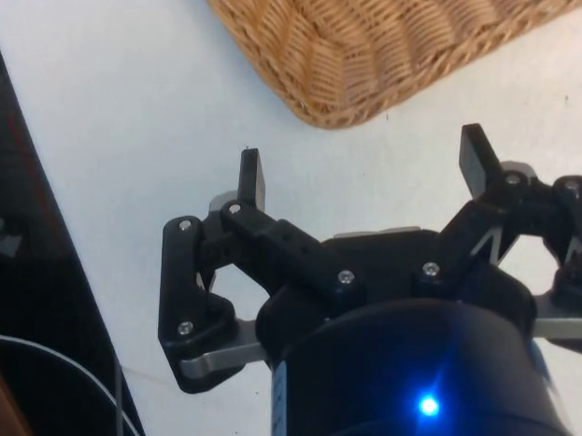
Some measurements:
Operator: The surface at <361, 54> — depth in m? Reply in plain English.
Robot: I'd estimate 0.387 meters.
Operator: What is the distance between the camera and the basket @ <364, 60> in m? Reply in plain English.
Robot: 0.383 meters, roughly.
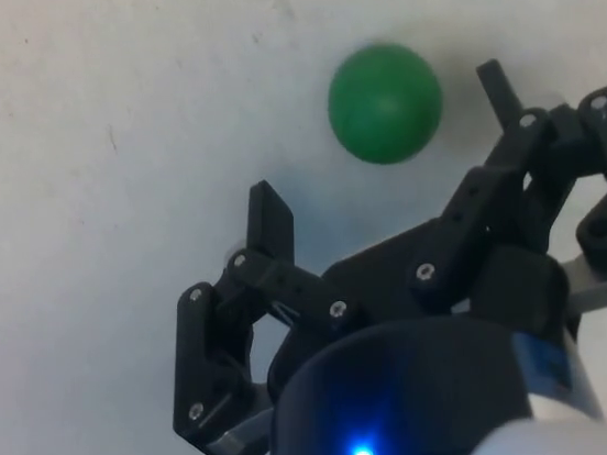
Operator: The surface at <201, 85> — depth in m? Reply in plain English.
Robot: I'd estimate 0.276 meters.
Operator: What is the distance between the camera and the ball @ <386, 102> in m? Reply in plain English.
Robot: 0.233 meters, roughly.
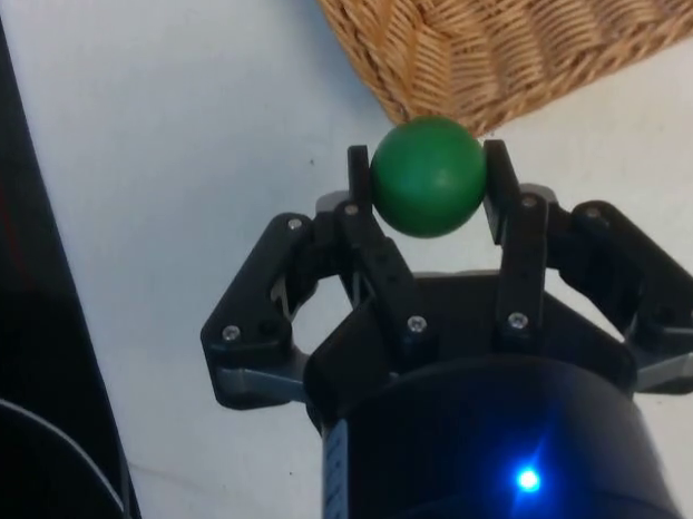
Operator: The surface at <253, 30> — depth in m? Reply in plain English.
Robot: I'd estimate 0.396 meters.
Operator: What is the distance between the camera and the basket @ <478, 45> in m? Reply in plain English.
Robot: 0.367 meters, roughly.
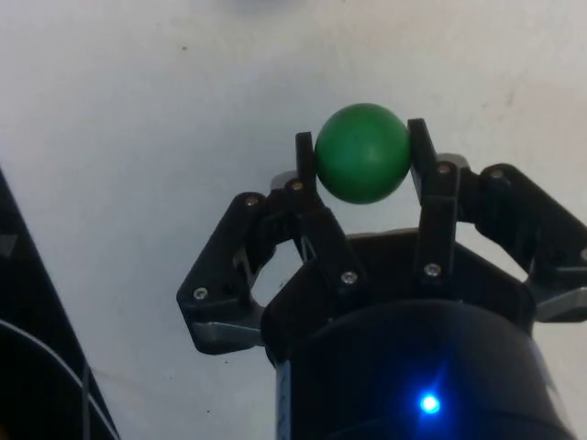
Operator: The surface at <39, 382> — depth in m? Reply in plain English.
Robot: I'd estimate 0.636 meters.
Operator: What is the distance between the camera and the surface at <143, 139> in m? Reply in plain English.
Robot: 0.442 meters, roughly.
